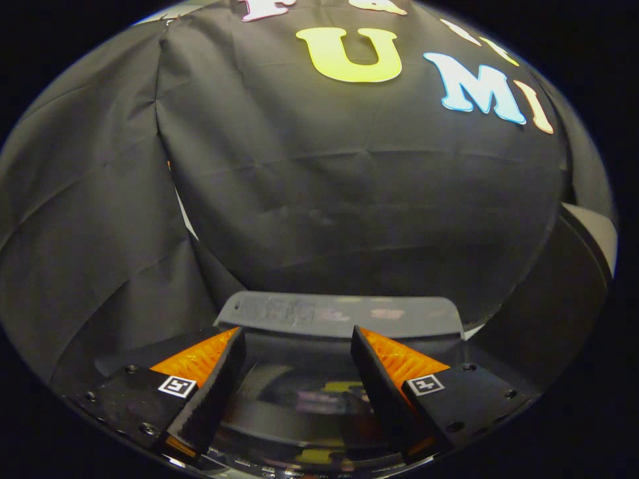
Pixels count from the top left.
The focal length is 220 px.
- Report the depth value at pixel column 411, row 148. Answer in mm. A rough figure will do.
- 565 mm.
- How far is pixel column 348, row 285 to pixel column 259, row 136? Answer in mm. A rough figure will do.
- 662 mm.
- Find the depth of pixel column 206, row 279. Answer in mm. A rough figure will do.
- 656 mm.
- Is it the case that pixel column 348, row 285 is closer to the camera than pixel column 286, row 190? (Y/N)
- N.
- Can you tell how far pixel column 259, row 136 is from the camera? Answer in mm. A rough figure will do.
- 535 mm.
